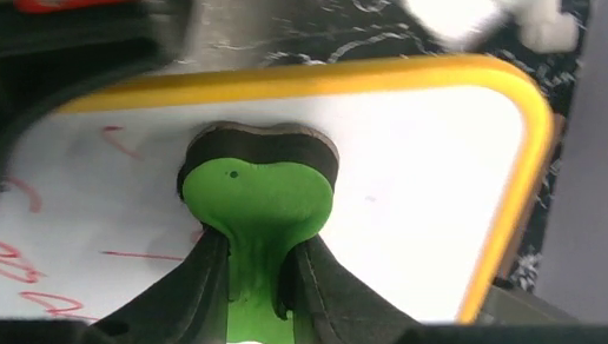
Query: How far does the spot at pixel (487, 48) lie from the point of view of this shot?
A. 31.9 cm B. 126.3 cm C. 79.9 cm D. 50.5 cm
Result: D
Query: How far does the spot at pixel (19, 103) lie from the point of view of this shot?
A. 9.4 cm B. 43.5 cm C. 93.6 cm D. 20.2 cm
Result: A
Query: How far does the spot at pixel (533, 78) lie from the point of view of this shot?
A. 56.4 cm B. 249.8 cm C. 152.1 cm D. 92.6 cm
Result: A
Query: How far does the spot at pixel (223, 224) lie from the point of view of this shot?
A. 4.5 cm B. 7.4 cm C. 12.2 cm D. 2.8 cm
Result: C
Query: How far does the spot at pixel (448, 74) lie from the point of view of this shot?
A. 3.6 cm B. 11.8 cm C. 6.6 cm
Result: B
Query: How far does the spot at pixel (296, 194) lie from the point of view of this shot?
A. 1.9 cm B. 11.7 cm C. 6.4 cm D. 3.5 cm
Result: B
